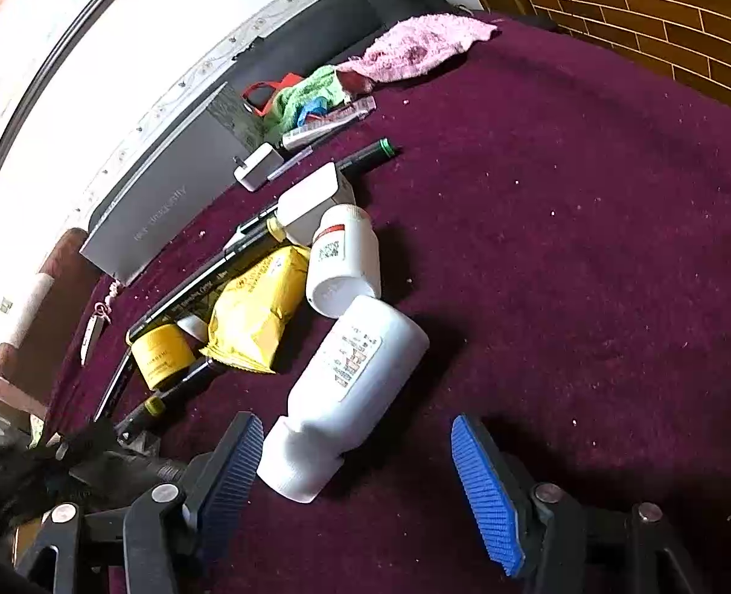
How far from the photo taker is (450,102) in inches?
10.28

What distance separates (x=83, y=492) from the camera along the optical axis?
0.15 m

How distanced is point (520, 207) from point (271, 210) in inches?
7.53

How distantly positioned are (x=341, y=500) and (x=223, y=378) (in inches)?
4.86

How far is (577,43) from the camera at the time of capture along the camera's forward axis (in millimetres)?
215

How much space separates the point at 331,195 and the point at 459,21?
266 millimetres

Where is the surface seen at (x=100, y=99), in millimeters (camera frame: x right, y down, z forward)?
(-1188, -935, 1198)

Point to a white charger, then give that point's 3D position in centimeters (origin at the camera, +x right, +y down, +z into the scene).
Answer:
[259,166], at (-10.7, -13.6, 35.7)

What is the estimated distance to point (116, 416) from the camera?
284mm

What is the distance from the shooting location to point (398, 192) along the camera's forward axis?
22.8 centimetres

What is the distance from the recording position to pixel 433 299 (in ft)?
0.54

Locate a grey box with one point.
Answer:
(157,214)

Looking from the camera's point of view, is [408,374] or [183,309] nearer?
[408,374]

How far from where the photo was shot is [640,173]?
0.438 feet

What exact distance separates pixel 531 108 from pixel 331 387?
0.696 ft

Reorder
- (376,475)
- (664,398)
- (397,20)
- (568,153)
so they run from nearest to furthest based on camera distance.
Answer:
(664,398)
(376,475)
(568,153)
(397,20)

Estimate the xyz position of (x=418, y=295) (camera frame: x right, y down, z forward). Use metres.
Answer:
(0.024, -0.001, 0.170)

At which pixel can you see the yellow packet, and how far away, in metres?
(259, 305), 0.196 metres

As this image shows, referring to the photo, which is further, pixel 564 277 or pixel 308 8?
pixel 308 8

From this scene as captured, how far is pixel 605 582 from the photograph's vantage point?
67mm
